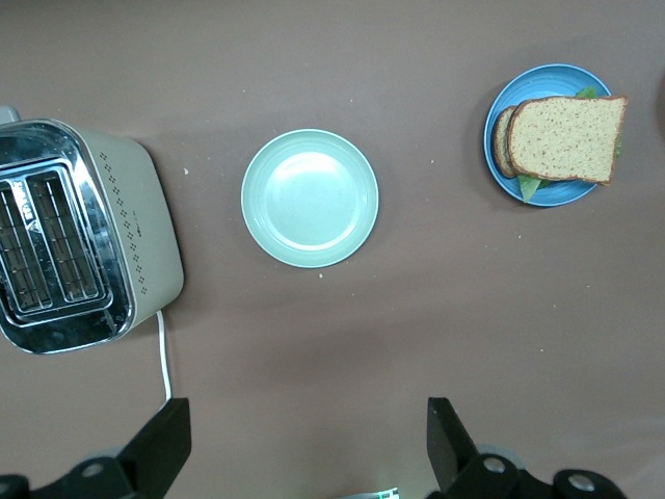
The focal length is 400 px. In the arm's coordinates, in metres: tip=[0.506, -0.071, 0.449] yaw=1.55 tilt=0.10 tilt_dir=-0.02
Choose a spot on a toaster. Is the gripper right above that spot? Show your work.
Toaster: pixel (90, 264)
Going straight down, the gripper lands at: (329, 240)
Gap right in the image ≈ -0.252 m
Gap up in the image ≈ 0.008 m, ignoring height (the point only appears below the landing spot because of the viewpoint)
Image right, in the arm's axes = (cos(yaw), sin(yaw)) = (cos(1.55), sin(1.55)) = (0.021, 1.000)
Image up, in the arm's axes = (-sin(yaw), cos(yaw)) = (-1.000, 0.021)
Move = gap right · image right + gap up · image up = -0.252 · (0.021, 1.000) + 0.008 · (-1.000, 0.021) = (-0.013, -0.252) m
Goal = tip + move = (0.506, -0.071) + (-0.013, -0.252) = (0.493, -0.323) m
Distance to move = √((-0.013)² + (-0.252)²) = 0.252 m
Lined up (within 0.02 m)? 0.252 ≥ 0.02, so no
